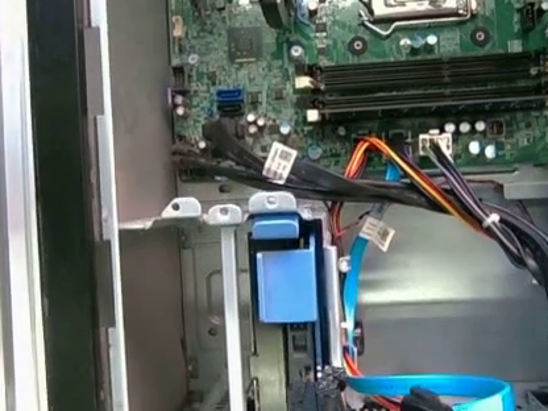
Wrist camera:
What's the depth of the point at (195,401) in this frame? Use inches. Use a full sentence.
The point at (195,401) is at a depth of 13 inches.

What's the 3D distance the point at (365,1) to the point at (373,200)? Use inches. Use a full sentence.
Taking depth into account, the point at (365,1) and the point at (373,200) are 5 inches apart.

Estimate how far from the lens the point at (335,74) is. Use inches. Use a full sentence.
The point at (335,74) has a depth from the camera of 13 inches.

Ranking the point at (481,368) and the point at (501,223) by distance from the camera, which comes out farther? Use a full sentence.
Checking the point at (481,368) against the point at (501,223), the farther from the camera turns out to be the point at (481,368).

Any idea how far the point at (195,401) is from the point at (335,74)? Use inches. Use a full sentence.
From the point at (195,401) to the point at (335,74) it is 9 inches.

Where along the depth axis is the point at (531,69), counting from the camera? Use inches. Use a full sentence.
The point at (531,69) lies at roughly 12 inches from the camera.

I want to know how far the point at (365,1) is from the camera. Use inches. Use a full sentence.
From the viewpoint of this photo, the point at (365,1) is 13 inches away.

